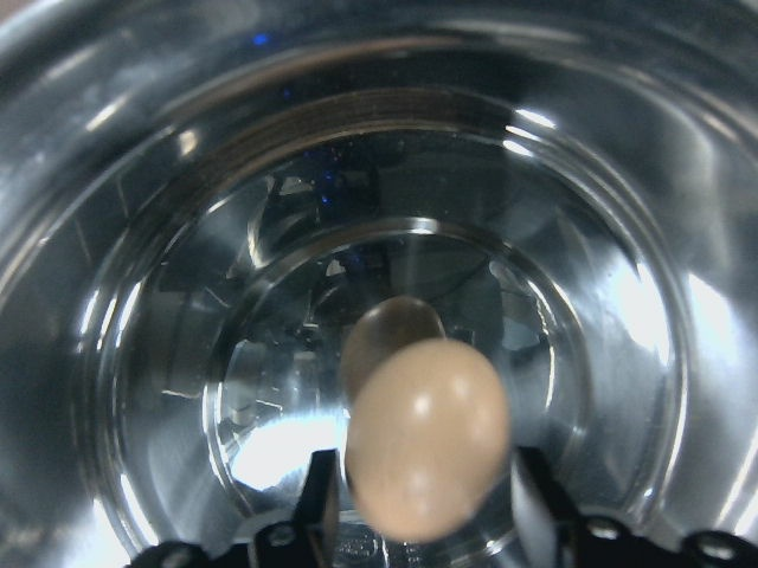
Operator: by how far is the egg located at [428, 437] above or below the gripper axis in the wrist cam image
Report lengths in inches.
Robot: Looks like 0.9 inches up.
